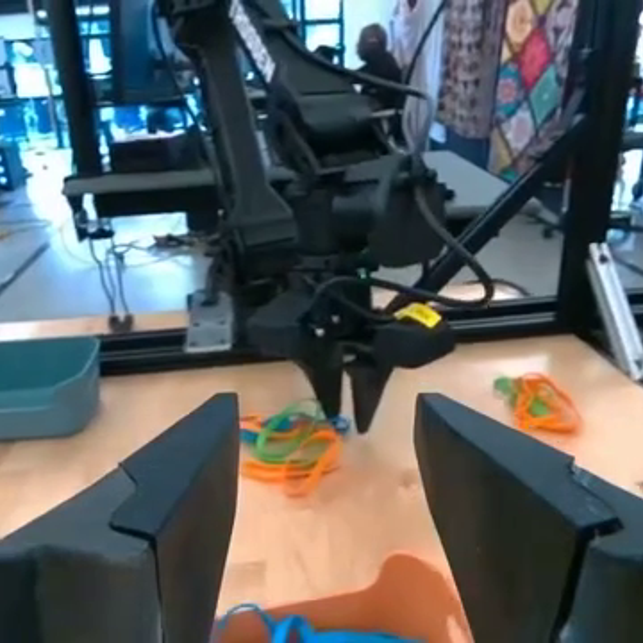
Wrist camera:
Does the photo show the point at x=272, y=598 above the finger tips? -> No
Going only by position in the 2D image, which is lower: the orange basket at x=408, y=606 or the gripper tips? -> The orange basket at x=408, y=606
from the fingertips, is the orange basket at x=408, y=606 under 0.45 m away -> Yes
